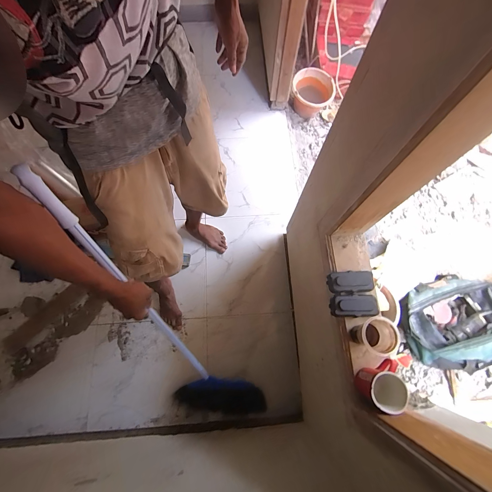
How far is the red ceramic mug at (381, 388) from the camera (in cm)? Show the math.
Endpoints: (358, 370), (406, 409)
True span: about 12.3 cm
Span in pixels = sqrt((406 - 358)^2 + (409 - 370)^2) = 62 px
Focal length: about 250 px
Depth = focal length * true span / span in pixels = 250 * 12.3 / 62 = 49.6 cm
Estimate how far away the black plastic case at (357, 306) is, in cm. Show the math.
Endpoints: (329, 307), (377, 304)
True span: about 11.3 cm
Span in pixels = sqrt((377 - 329)^2 + (307 - 304)^2) = 48 px
Depth = focal length * true span / span in pixels = 250 * 11.3 / 48 = 58.9 cm
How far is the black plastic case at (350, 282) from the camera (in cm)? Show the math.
Endpoints: (326, 283), (373, 280)
True span: about 11.3 cm
Span in pixels = sqrt((373 - 326)^2 + (283 - 280)^2) = 47 px
Depth = focal length * true span / span in pixels = 250 * 11.3 / 47 = 60.1 cm
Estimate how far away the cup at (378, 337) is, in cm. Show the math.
Endpoints: (352, 327), (397, 352)
True span: about 10.9 cm
Span in pixels = sqrt((397 - 352)^2 + (352 - 327)^2) = 51 px
Depth = focal length * true span / span in pixels = 250 * 10.9 / 51 = 53.4 cm
